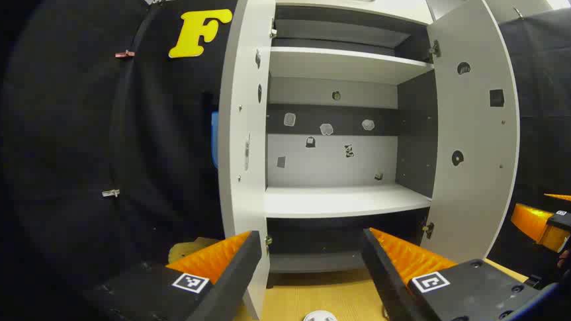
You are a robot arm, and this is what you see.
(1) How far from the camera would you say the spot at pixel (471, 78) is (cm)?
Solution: 30.5 cm.
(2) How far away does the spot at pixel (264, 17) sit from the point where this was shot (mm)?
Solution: 323 mm.
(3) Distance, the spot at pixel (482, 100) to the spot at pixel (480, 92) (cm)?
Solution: 2.0 cm.
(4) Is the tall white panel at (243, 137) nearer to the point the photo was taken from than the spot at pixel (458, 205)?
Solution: Yes.
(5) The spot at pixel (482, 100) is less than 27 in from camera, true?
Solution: Yes.
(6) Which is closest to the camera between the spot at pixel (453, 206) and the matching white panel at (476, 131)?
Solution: The matching white panel at (476, 131).
